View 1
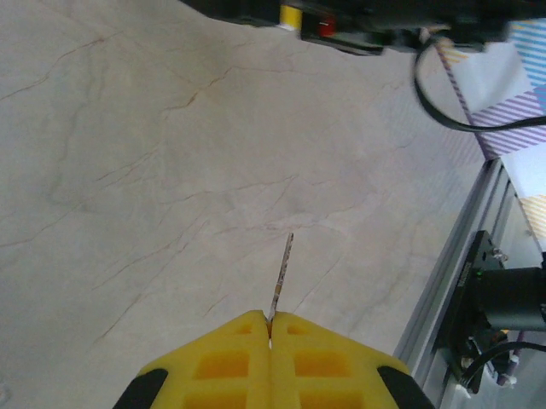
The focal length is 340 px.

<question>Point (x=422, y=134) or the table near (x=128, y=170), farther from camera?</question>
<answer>point (x=422, y=134)</answer>
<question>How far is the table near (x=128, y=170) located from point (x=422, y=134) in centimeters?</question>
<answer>35</answer>
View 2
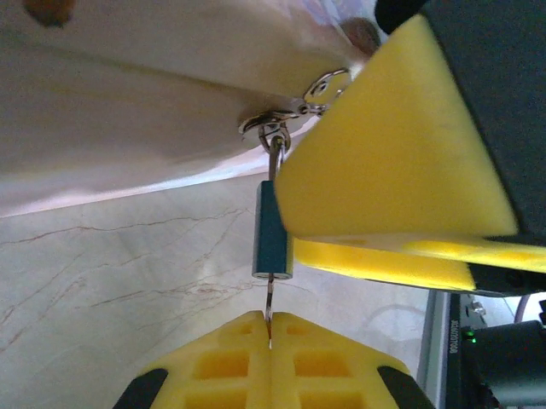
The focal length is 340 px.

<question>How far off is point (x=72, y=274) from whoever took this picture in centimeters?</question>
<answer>10</answer>
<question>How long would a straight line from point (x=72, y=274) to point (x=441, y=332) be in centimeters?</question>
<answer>30</answer>
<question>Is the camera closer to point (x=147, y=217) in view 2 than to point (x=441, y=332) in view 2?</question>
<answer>yes</answer>
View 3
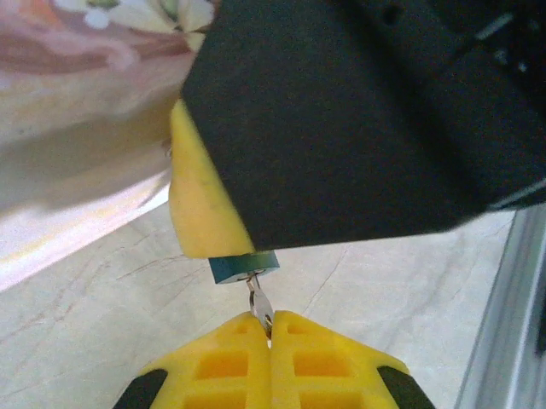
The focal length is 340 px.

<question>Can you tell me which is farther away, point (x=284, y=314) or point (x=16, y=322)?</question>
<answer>point (x=16, y=322)</answer>
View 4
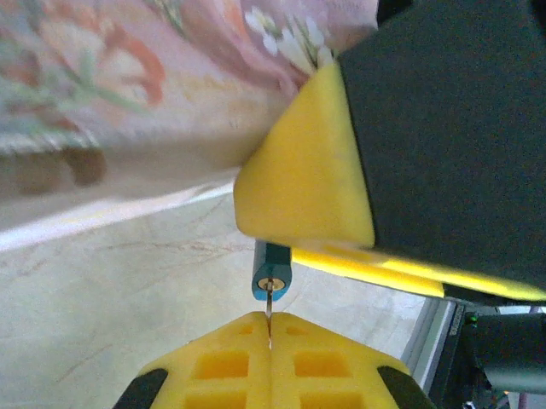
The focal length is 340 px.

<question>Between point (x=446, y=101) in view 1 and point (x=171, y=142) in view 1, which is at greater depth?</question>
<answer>point (x=446, y=101) in view 1</answer>
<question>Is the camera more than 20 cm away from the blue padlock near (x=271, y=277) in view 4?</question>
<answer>no</answer>
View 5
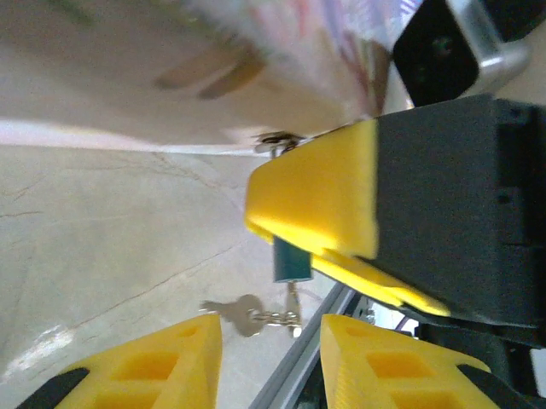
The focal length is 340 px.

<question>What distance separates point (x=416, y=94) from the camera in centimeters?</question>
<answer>15</answer>
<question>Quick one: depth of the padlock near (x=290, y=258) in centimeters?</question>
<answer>10</answer>
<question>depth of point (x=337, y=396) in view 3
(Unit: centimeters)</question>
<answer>6</answer>
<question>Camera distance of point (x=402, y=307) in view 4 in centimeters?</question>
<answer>26</answer>
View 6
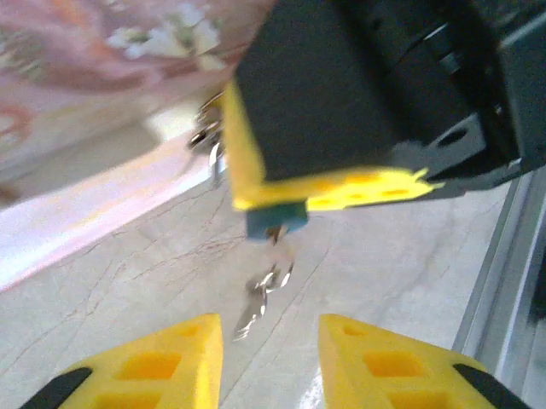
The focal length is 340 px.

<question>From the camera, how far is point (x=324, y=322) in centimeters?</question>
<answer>8</answer>
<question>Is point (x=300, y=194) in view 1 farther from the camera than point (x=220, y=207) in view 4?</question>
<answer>yes</answer>
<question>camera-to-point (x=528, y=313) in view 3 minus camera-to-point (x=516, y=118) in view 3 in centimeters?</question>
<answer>18</answer>
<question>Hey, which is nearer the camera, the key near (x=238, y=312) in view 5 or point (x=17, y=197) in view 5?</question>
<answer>point (x=17, y=197) in view 5</answer>
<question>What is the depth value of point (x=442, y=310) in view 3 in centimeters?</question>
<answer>19</answer>
